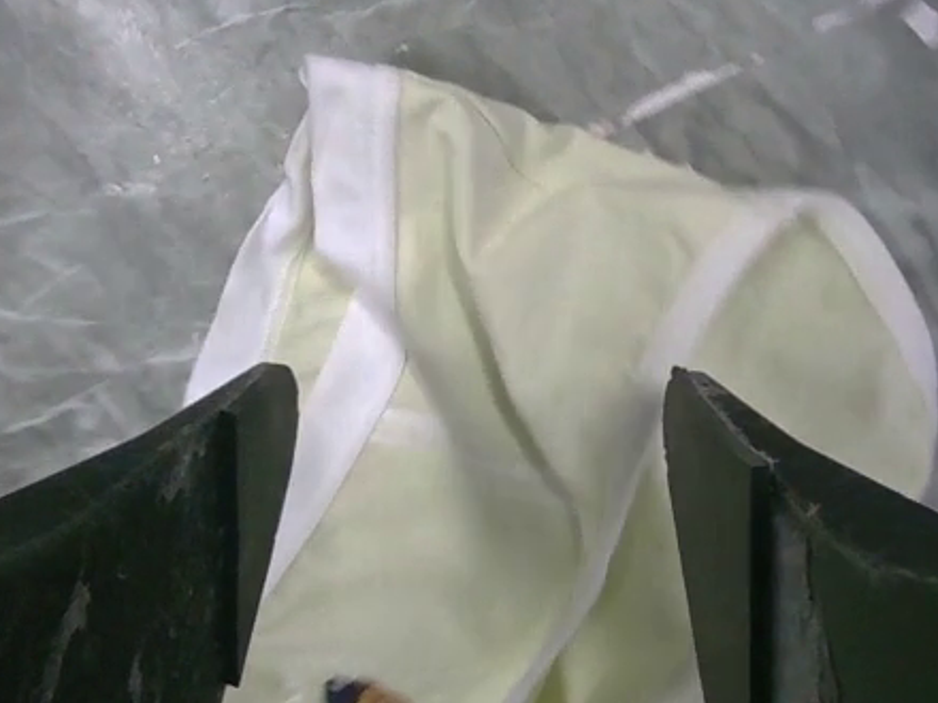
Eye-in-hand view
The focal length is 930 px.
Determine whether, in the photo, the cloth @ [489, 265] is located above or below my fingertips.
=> above
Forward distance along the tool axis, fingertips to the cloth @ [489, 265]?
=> about 1.1 inches
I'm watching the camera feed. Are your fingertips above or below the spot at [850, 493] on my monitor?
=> above
